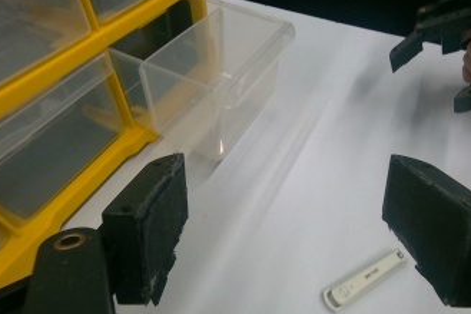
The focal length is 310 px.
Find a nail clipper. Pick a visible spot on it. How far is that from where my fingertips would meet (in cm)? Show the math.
Where the fingertips would meet: pixel (287, 172), depth ≈ 11.2 cm
Nail clipper: pixel (364, 280), depth ≈ 22.1 cm
Ahead = object depth - fingertip depth = 22.1 - 11.2 = 10.9 cm
Right of the fingertips ≈ 6.6 cm
Down from the fingertips ≈ 8.4 cm
Straight-line distance = √(ahead² + right² + down²) = √(10.9² + 6.6² + 8.4²) = 15.3 cm
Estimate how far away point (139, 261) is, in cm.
6.9
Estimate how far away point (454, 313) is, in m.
0.219
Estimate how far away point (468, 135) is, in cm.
34.0
